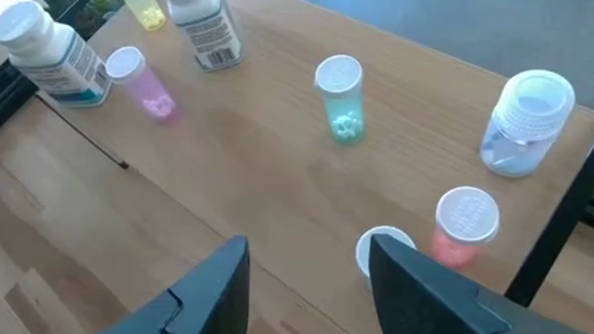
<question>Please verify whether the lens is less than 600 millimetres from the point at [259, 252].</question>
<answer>yes</answer>
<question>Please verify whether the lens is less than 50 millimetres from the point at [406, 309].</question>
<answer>no</answer>
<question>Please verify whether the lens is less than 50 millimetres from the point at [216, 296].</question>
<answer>no</answer>
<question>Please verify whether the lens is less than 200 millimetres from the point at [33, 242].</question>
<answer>no</answer>
